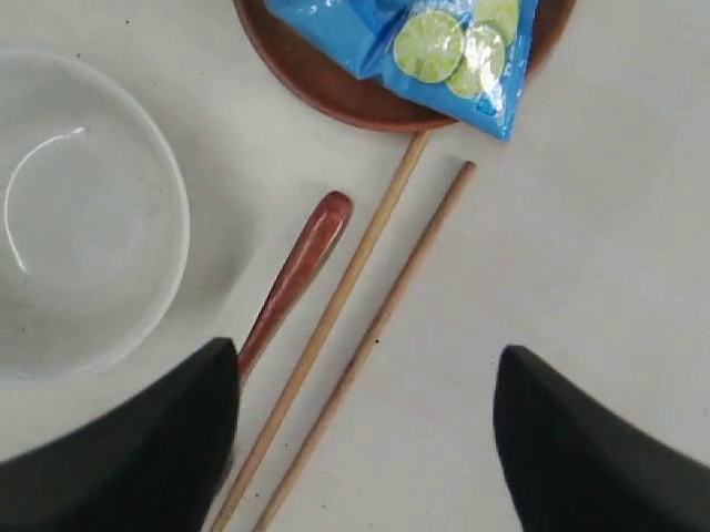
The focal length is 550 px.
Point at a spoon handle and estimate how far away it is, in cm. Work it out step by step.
Position in the image: (301, 272)
Endpoints: (277, 279), (302, 293)
Size in the image = √((302 - 277)² + (293 - 279)²) = 29 px
True size ≈ 1.4 cm
Depth = focal length · true size / size in the image = 550 · 1.4 / 29 = 26.6 cm
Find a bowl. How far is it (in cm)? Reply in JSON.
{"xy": [78, 212], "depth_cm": 25.5}
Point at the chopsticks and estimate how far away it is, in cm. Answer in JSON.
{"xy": [343, 290], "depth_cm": 26.2}
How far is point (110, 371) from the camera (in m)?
0.270
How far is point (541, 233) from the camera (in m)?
0.260
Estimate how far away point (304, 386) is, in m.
0.270
